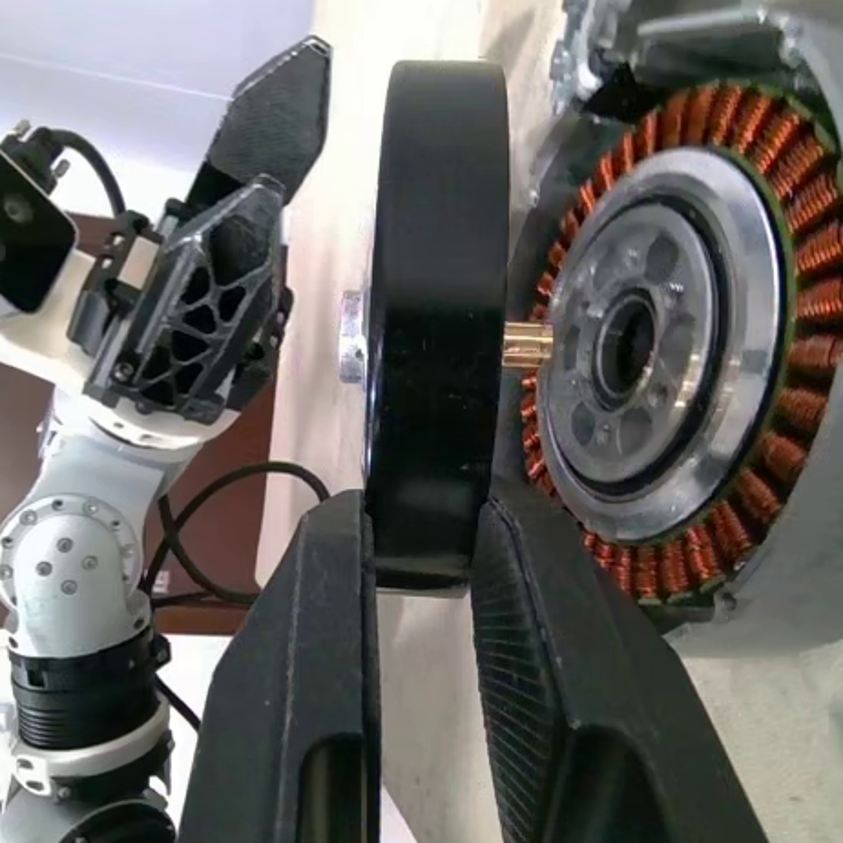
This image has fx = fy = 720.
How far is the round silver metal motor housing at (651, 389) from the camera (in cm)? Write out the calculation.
Actual size ≈ 6.2 cm
Opposite edges: (619, 541), (703, 150)
Apparent size = √((703 - 619)² + (541 - 150)²) = 400 px
Distance from the camera = focal length × actual size / apparent size = 720 × 6.2 / 400 = 11.2 cm
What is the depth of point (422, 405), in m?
0.086
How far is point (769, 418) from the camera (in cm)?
9.1
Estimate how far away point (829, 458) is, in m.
0.080
